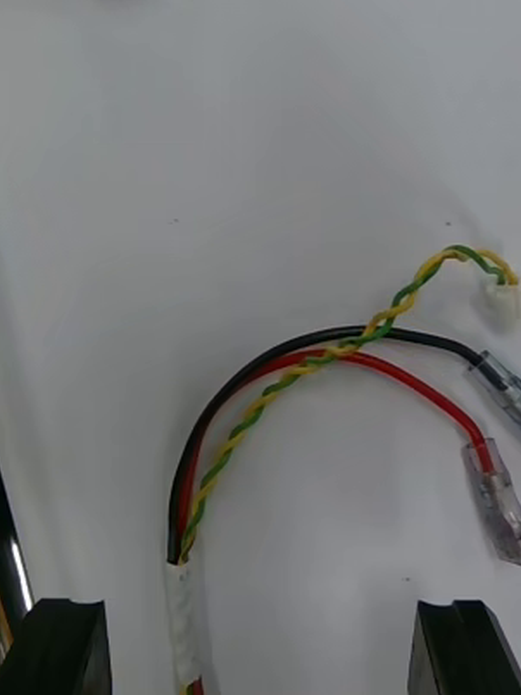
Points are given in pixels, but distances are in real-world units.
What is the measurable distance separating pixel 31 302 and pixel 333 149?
0.059 metres

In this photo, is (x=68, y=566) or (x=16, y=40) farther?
(x=68, y=566)

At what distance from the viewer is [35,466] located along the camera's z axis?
12.7cm

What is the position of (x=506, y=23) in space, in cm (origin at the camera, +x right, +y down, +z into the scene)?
(3.9, -5.2, 10.4)

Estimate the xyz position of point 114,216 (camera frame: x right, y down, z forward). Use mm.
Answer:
(-25, -23, 115)

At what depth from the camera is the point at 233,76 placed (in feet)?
0.356

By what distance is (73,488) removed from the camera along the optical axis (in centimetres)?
12.8

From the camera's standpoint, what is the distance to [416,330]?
0.116m

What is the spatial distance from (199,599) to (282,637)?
0.017 m

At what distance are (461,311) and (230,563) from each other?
62 mm

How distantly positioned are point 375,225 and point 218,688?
0.303 ft

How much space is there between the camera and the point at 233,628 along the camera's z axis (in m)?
0.132

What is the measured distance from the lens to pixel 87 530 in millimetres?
129

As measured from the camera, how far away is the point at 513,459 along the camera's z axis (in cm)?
12.0

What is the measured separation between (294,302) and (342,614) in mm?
59

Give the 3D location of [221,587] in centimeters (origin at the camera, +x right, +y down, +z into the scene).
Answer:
(-0.7, 4.4, 13.0)

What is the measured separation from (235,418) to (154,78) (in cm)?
6.0

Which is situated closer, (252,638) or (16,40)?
(16,40)

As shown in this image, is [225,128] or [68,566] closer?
[225,128]

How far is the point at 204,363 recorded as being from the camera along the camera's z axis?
0.395 feet

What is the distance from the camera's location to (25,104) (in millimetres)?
112
